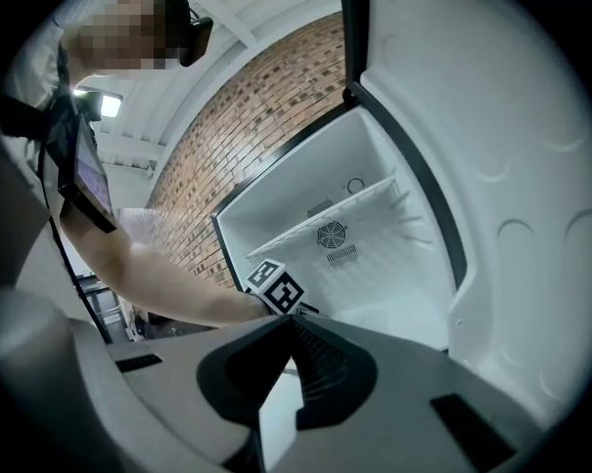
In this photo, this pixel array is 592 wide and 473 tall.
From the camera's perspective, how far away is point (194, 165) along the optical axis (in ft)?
2.958

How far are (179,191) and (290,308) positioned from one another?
132.8cm

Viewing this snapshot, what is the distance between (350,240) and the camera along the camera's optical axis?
1.242 feet

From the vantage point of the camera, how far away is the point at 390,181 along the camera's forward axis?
21.2cm

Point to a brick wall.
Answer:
(266, 97)

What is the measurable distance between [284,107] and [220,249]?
2.776ft

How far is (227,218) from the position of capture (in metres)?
0.345

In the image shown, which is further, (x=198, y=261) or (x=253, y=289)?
(x=198, y=261)

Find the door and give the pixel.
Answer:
[490,186]

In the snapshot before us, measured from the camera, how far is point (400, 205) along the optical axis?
24.3cm

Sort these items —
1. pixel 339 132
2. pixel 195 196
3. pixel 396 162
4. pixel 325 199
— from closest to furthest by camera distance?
pixel 396 162 → pixel 339 132 → pixel 325 199 → pixel 195 196

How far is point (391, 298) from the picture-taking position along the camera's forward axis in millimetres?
335

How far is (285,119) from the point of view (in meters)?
0.595

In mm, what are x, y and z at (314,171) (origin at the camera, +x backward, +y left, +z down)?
(-307, -41, -142)

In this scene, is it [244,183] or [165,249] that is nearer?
[244,183]

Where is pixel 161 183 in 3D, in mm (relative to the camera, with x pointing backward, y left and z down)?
(-1187, 1416, -579)

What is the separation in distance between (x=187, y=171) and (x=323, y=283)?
125.2 cm

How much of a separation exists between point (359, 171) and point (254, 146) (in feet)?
1.878

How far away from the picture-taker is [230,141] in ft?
2.431
